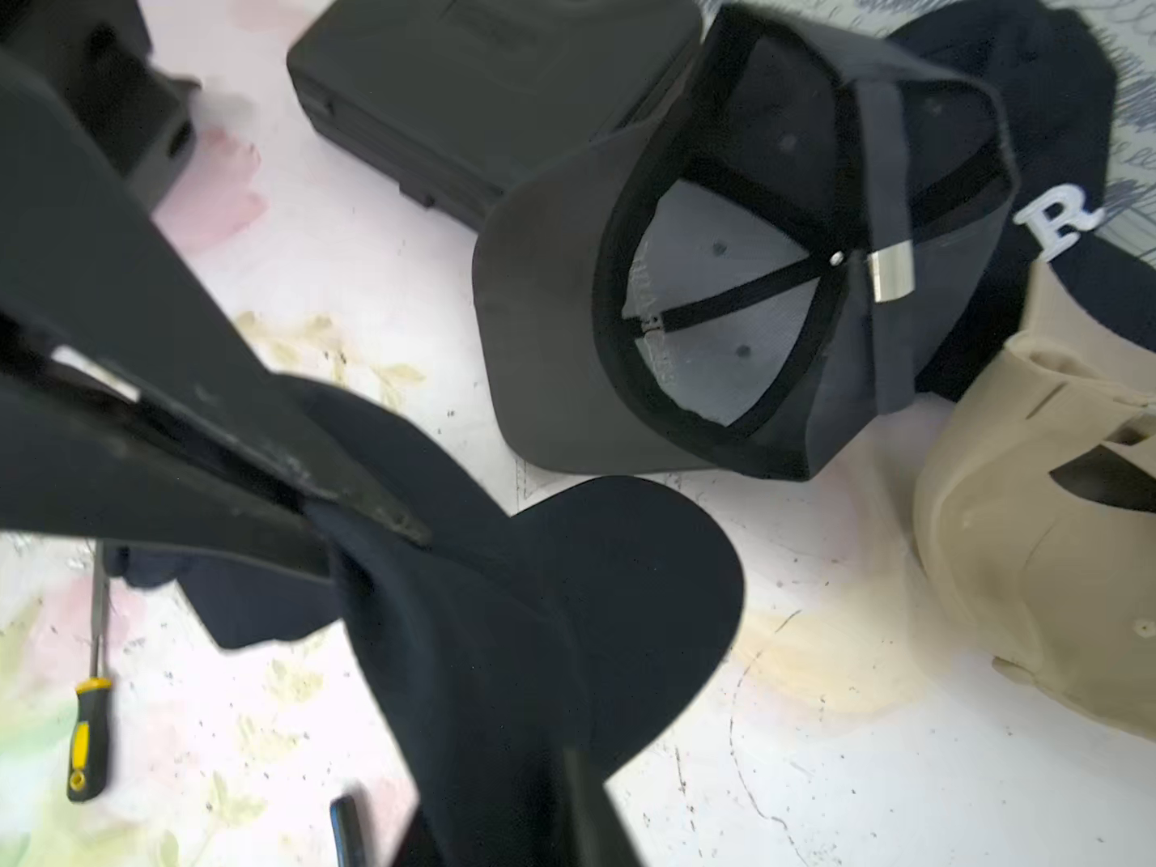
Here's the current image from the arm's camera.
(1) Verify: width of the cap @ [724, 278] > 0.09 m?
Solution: yes
